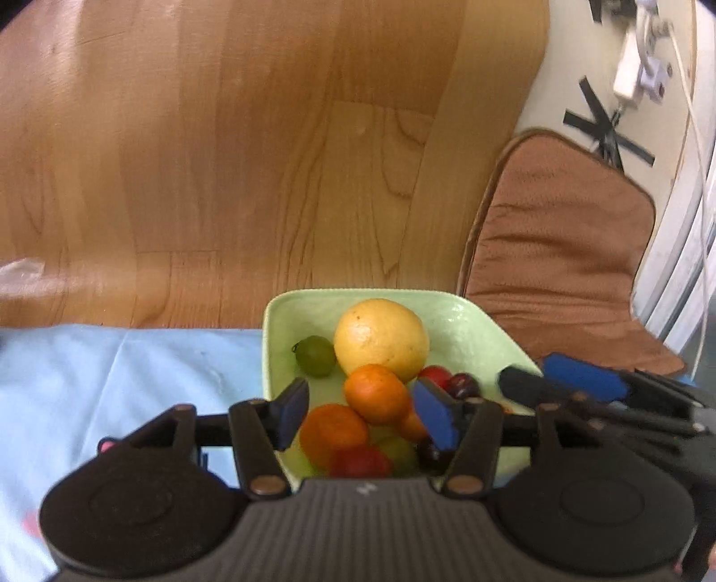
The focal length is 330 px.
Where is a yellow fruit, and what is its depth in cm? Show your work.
Position in the image: (381, 332)
Opposite edges: (335, 333), (429, 345)
Apparent size = √((429 - 335)² + (345 - 333)²) = 95 px
Physical size ≈ 6.3 cm
Distance from the camera = focal length · physical size / apparent size = 330 · 6.3 / 95 = 21.9 cm
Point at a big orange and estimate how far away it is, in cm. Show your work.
Position in the image: (374, 391)
Opposite edges: (353, 371), (400, 418)
Apparent size = √((400 - 353)² + (418 - 371)²) = 66 px
Physical size ≈ 3.8 cm
Distance from the camera = focal length · physical size / apparent size = 330 · 3.8 / 66 = 19.0 cm
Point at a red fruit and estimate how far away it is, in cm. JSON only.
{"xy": [366, 461], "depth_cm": 14.5}
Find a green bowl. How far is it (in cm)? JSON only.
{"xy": [466, 340], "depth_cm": 27.2}
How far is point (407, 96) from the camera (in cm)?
23.3
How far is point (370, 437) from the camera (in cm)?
17.7
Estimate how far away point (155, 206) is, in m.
0.244
